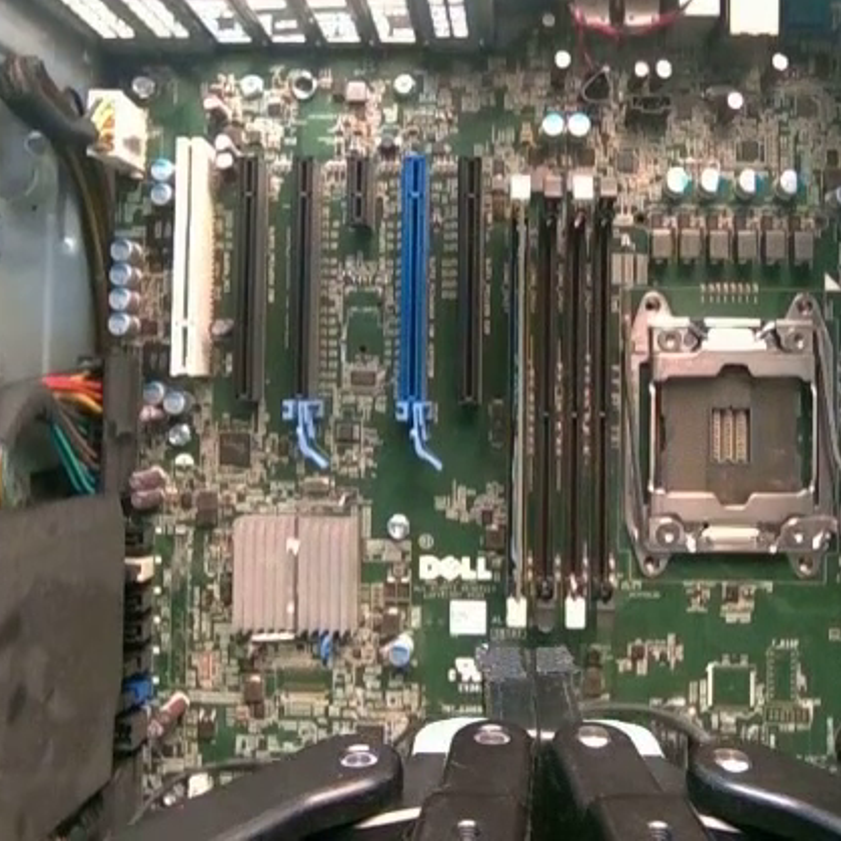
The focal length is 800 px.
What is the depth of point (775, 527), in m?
0.287
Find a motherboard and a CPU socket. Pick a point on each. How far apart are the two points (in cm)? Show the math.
Motherboard: pixel (563, 341), depth ≈ 29.5 cm
CPU socket: pixel (725, 418), depth ≈ 29.2 cm
Difference in the image plane ≈ 6.5 cm
Depth difference = 29.5 - 29.2 = 0.3 cm
Total distance = √(difference in the image plane² + depth difference²) = √(6.5² + 0.3²) = 6.5 cm
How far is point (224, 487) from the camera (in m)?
0.297
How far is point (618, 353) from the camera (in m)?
0.295
